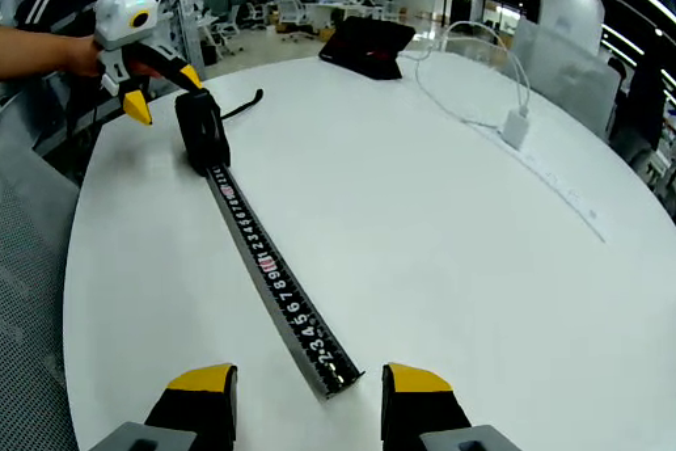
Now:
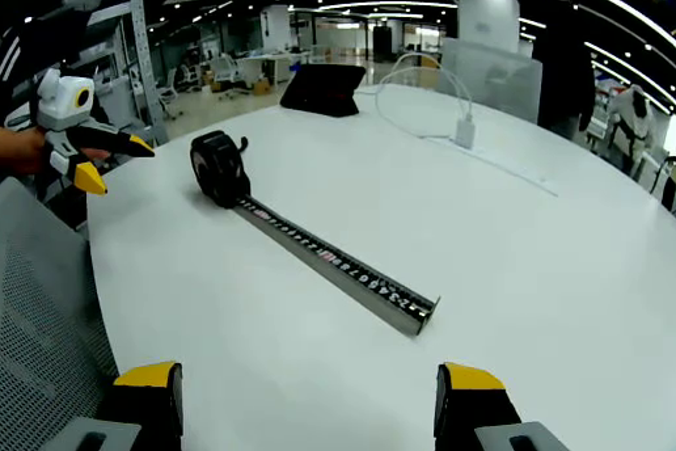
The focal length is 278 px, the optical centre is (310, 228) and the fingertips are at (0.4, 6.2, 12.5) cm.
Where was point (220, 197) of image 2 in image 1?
[198, 161]
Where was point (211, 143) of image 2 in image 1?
[198, 100]
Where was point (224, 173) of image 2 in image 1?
[206, 134]
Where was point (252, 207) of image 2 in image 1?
[222, 180]
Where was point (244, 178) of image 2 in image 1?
[223, 144]
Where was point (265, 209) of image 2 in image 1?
[234, 184]
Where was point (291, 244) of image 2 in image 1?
[239, 236]
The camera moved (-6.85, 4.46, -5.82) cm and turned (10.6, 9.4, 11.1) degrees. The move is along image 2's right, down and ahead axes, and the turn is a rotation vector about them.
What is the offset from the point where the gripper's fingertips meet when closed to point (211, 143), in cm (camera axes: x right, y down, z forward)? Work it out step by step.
In image 1: (198, 100)
Lens distortion: too large to triangulate
Depth ≈ 30.2 cm
Right of the camera ≈ -11.7 cm
Down from the camera ≈ -10.0 cm
Offset = (right, down, depth) - fingertips = (-11.7, -10.0, 30.2) - (0.4, 6.2, 12.5) = (-12.1, -16.2, 17.7) cm
Between the fingers? no
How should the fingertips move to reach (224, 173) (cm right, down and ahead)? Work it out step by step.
In image 1: (206, 134)
Lens distortion: too large to triangulate
Depth ≈ 30.9 cm
Right of the camera ≈ -10.1 cm
Down from the camera ≈ -6.4 cm
Offset = (right, down, depth) - fingertips = (-10.1, -6.4, 30.9) - (0.4, 6.2, 12.5) = (-10.5, -12.6, 18.4) cm
Between the fingers? no
